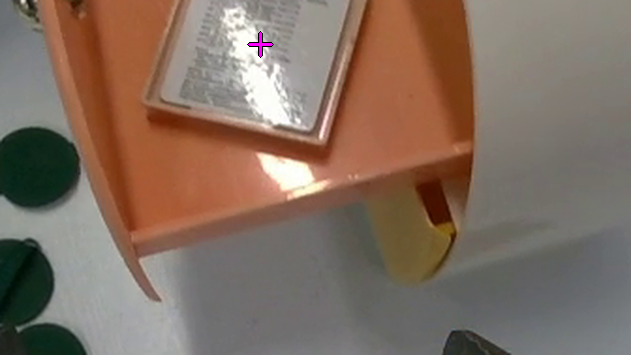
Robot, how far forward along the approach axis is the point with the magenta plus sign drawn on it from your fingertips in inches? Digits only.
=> 5.9
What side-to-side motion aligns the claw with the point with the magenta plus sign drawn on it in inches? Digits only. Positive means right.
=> 0.2
